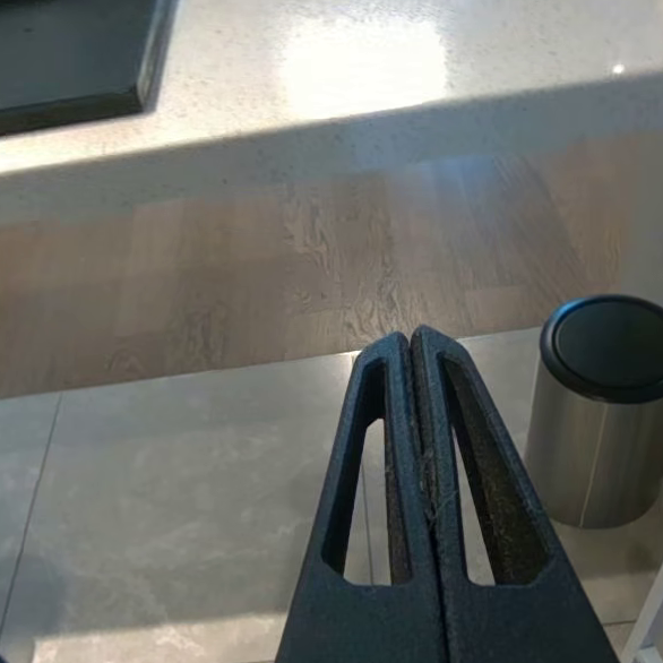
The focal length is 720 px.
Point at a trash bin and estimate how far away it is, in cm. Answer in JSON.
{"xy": [618, 349], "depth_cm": 96.9}
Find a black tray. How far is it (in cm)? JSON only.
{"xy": [19, 54], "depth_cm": 52.9}
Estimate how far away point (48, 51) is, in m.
0.528
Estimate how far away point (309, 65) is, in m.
0.468
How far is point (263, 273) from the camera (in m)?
1.618
